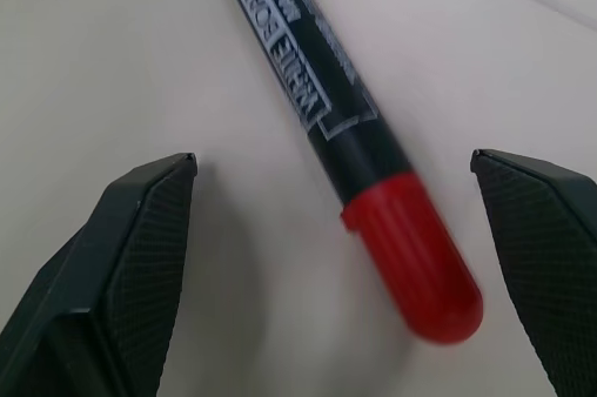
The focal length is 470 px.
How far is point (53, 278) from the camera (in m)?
0.060
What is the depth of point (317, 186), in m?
0.118
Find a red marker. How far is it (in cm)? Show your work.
Location: (342, 120)
Endpoints: (310, 142), (376, 106)
Size in the image = √((376 - 310)² + (142 - 106)²) = 75 px
Actual size ≈ 1.8 cm
Distance from the camera = focal length × actual size / size in the image = 470 × 1.8 / 75 = 11.3 cm
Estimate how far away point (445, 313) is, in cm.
9.3
